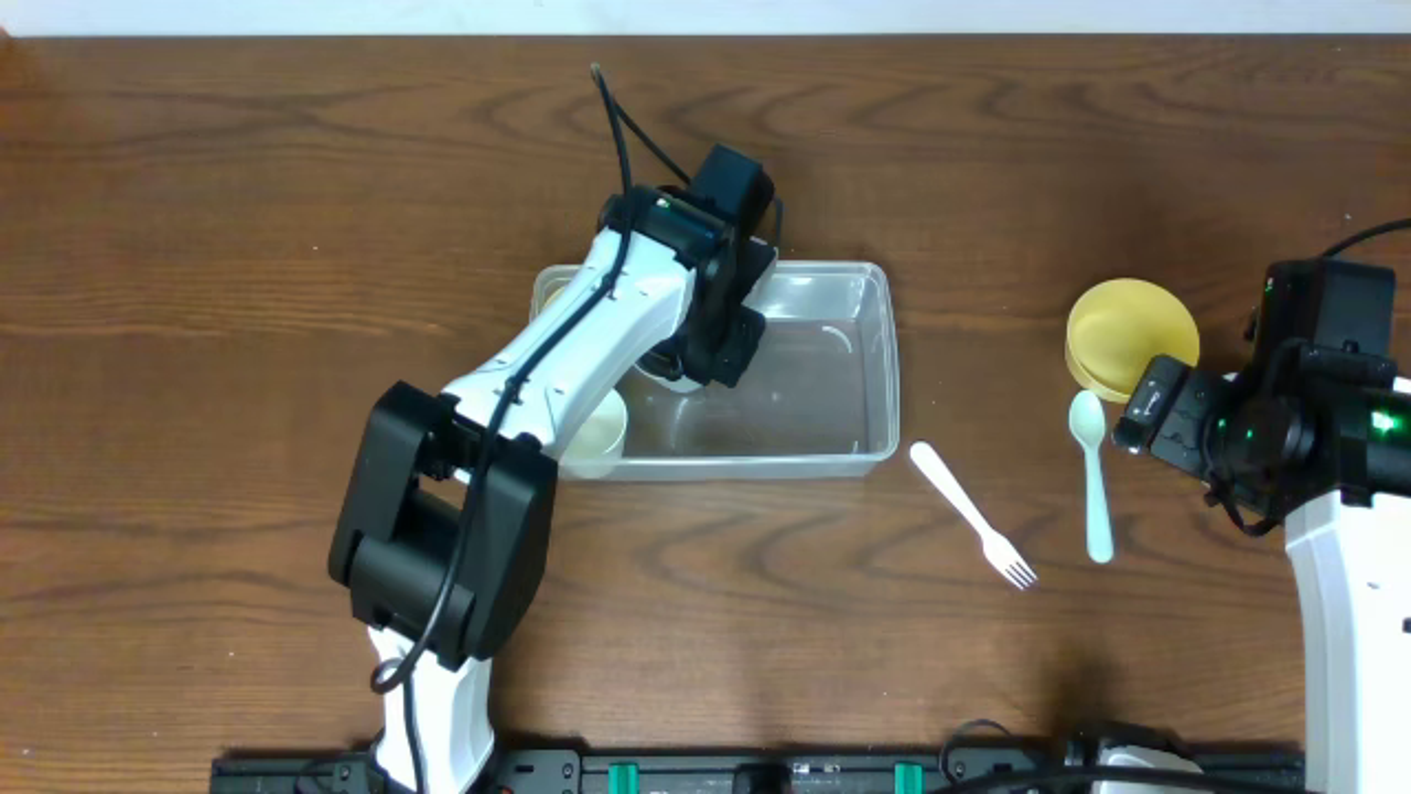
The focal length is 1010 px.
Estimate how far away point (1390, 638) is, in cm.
42.9
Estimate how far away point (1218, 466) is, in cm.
61.8
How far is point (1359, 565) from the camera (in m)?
0.442
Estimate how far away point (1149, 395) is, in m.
0.675
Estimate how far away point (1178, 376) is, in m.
0.672
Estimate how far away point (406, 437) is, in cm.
47.4
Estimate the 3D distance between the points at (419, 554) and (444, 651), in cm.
5.3
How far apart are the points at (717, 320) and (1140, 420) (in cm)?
29.9
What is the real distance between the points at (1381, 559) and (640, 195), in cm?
43.3
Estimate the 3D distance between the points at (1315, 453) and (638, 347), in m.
0.351
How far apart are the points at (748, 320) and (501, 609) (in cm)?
36.1
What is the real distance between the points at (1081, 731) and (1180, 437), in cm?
23.0
